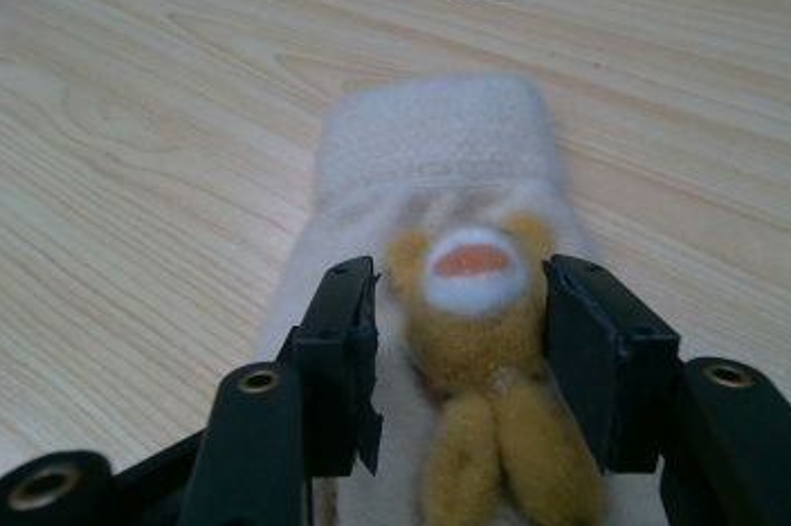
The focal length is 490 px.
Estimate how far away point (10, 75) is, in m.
0.221
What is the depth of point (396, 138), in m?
0.155
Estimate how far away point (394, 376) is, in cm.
10.0
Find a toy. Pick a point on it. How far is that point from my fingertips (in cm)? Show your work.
Where the fingertips would meet: at (457, 298), depth ≈ 11.2 cm
Toy: at (468, 273), depth ≈ 9.4 cm
Ahead = object depth − fingertip depth = 9.4 − 11.2 = -1.8 cm
Right of the fingertips ≈ 0.1 cm
Down from the fingertips ≈ -0.6 cm
Total distance = √(ahead² + right² + down²) = √((-1.8)² + 0.1² + (-0.6)²) = 1.9 cm
